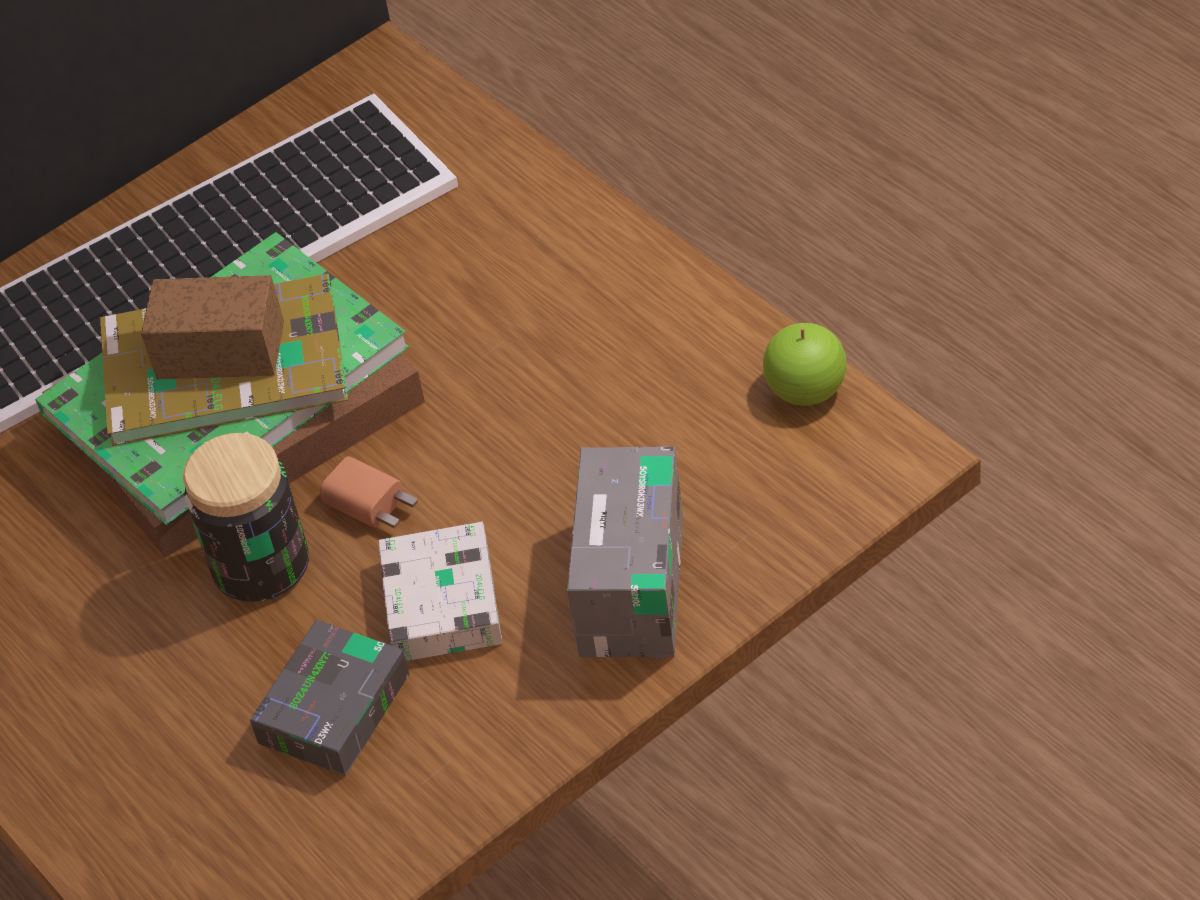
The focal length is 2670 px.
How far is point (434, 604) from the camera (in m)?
1.852
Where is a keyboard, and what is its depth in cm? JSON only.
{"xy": [208, 232], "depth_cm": 212.7}
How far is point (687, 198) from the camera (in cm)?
298.7
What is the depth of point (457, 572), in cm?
186.9
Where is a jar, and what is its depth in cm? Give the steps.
Position in the image: (245, 517)
Edges: (218, 436), (272, 597)
Size in pixels = sqrt((272 - 218)^2 + (597 - 436)^2) = 170 px
Real size: about 12.4 cm
Distance from the camera = focal length * real size / size in pixels = 2670 * 12.4 / 170 = 194.8 cm
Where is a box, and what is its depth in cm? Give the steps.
Position in the image: (439, 591)
Edges: (385, 601), (492, 582)
Size in pixels = sqrt((492 - 385)^2 + (601 - 582)^2) = 109 px
Real size: about 7.5 cm
Distance from the camera = focal length * real size / size in pixels = 2670 * 7.5 / 109 = 183.7 cm
